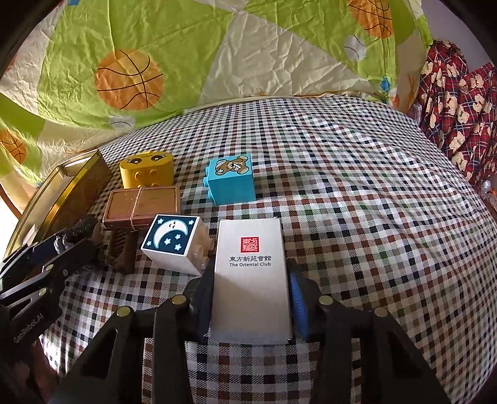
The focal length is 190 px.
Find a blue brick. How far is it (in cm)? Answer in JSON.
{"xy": [228, 181], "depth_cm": 15.3}
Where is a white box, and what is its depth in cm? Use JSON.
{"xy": [251, 305], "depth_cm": 9.0}
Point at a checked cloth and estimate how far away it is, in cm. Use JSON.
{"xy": [382, 220], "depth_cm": 13.8}
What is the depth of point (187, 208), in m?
0.176
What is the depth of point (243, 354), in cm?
9.1
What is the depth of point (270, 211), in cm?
16.1
